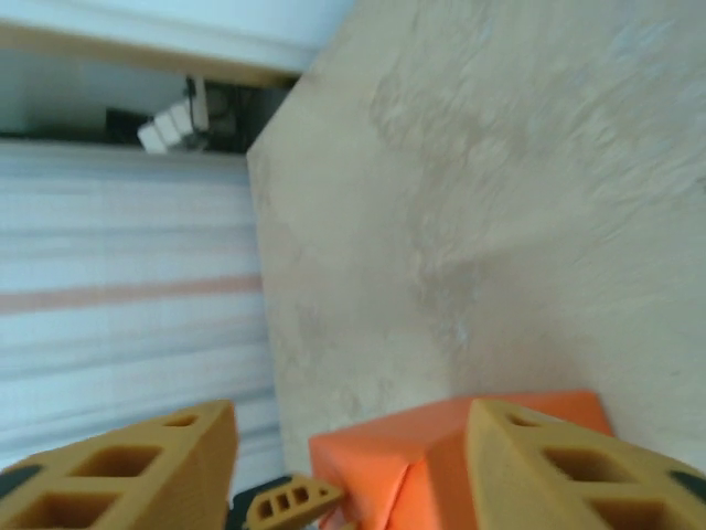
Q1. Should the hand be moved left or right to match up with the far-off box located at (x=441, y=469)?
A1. Right.

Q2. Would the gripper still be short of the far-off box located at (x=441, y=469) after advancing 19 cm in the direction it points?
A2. No.

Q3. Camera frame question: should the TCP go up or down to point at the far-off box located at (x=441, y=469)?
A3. Down.

